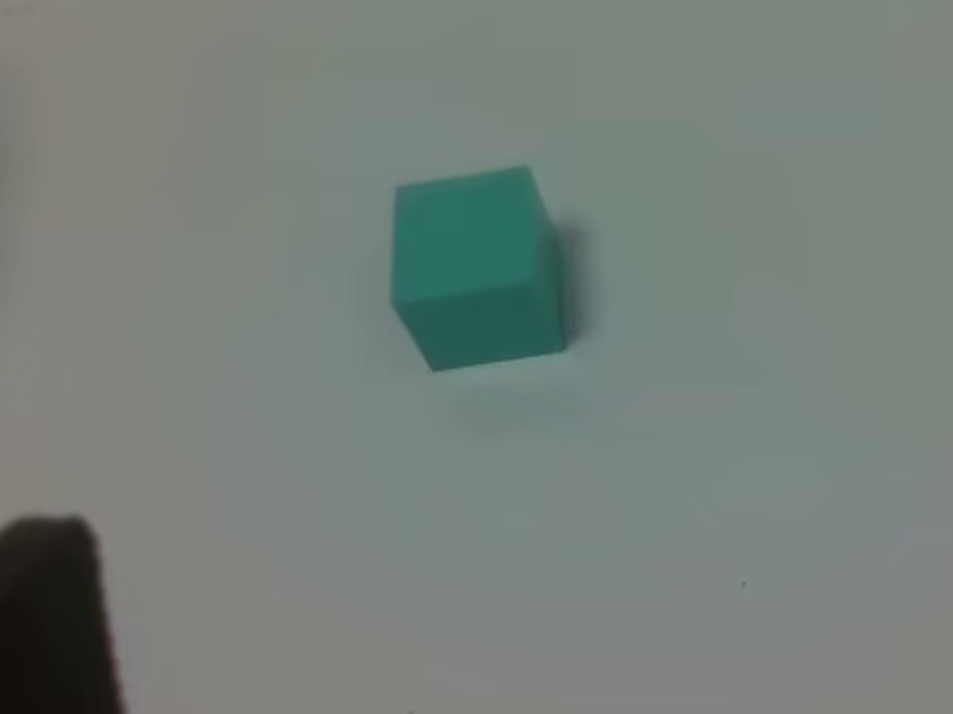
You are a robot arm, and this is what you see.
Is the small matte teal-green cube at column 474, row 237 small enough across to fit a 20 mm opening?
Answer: no
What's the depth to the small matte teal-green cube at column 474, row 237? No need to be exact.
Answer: 0.41 m
